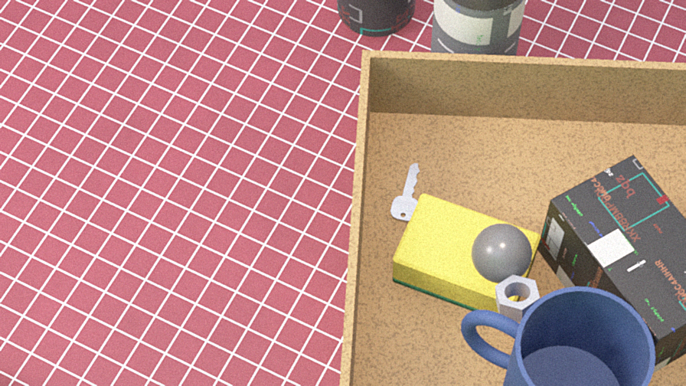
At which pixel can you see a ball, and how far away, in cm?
(501, 252), 80.2 cm

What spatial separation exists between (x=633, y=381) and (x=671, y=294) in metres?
0.06

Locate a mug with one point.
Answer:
(570, 341)

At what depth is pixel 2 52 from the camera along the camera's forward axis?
0.98 m

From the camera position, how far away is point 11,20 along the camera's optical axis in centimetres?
99.4

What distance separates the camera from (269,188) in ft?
3.01

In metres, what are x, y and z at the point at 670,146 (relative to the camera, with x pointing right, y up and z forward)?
(0.241, 0.034, 0.923)

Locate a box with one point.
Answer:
(624, 248)

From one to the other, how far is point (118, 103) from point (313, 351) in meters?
0.25

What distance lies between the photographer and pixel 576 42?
38.33 inches

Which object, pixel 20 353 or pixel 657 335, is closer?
pixel 657 335

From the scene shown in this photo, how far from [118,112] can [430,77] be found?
24.0cm

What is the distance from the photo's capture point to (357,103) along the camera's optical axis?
3.118ft

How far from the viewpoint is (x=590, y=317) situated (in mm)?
797

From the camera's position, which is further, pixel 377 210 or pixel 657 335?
pixel 377 210

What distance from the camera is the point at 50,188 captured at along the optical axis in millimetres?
919

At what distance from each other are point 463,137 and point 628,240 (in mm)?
173

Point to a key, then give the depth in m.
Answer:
(406, 200), 0.902 m

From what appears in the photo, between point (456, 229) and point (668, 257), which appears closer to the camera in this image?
point (668, 257)

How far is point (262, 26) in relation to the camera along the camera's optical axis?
0.99 m

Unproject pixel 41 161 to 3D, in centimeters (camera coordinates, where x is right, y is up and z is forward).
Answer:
(-22.4, 2.4, 93.1)
